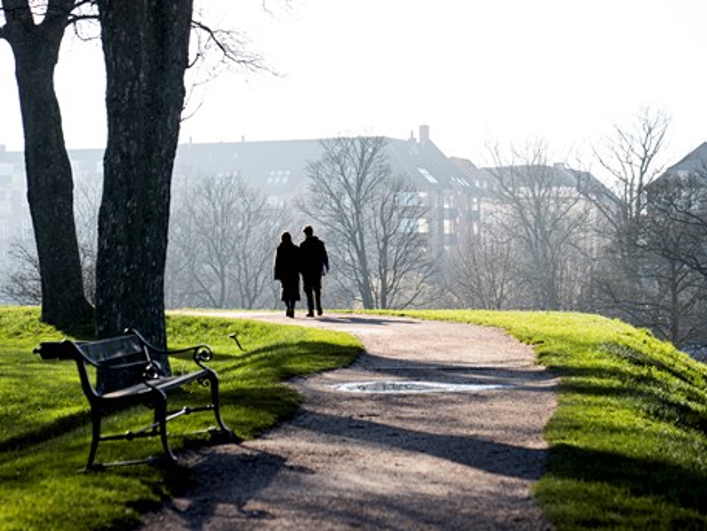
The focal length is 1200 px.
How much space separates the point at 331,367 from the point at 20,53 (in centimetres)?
1205

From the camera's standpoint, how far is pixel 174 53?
1380cm

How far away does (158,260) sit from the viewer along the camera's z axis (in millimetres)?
13906

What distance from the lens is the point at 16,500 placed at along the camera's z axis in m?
7.54

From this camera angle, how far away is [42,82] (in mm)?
24334

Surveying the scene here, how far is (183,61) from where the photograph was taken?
14.2 meters

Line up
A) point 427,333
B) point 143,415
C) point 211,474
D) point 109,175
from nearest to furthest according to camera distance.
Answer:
point 211,474 → point 143,415 → point 109,175 → point 427,333

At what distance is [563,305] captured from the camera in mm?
74240

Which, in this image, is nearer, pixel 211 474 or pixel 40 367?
pixel 211 474

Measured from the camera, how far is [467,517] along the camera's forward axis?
710 centimetres

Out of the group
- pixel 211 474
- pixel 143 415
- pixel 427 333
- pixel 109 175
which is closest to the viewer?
pixel 211 474

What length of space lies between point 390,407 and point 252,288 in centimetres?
6746

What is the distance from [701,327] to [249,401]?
41274 mm

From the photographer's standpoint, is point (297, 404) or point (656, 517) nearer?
point (656, 517)

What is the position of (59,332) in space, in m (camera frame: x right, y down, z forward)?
(-6.10, 1.38, 24.70)

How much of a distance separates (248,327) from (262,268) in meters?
51.0

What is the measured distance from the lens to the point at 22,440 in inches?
484

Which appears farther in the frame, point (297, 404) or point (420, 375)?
point (420, 375)

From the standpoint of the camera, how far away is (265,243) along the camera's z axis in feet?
261

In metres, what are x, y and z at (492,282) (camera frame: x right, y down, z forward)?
(8.57, 1.05, 74.04)

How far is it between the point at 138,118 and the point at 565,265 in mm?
66671

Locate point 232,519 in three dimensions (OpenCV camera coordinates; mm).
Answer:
(-717, 1507, 7095)

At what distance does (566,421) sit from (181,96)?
633cm
